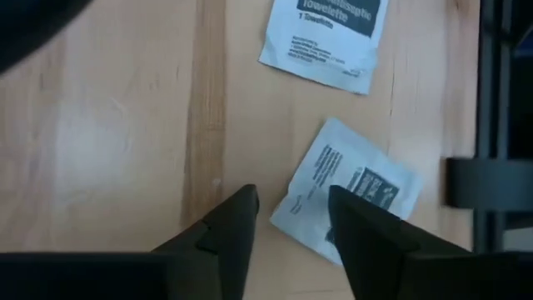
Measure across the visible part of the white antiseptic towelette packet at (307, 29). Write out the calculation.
Real span ≈ 4.5 cm
Edges: (269, 20), (377, 48)
Span in pixels = √((377 − 269)² + (48 − 20)²) = 112 px
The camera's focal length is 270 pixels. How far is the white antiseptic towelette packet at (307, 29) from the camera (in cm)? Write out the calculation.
Distance from the camera = focal length × real span ÷ span in pixels = 270 × 4.5 ÷ 112 = 10.8 cm
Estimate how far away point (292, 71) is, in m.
0.104
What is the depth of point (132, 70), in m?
0.093
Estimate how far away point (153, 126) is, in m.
0.096
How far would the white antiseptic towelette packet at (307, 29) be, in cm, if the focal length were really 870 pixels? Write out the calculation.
Distance from the camera = focal length × real span ÷ span in pixels = 870 × 4.5 ÷ 112 = 35.0 cm
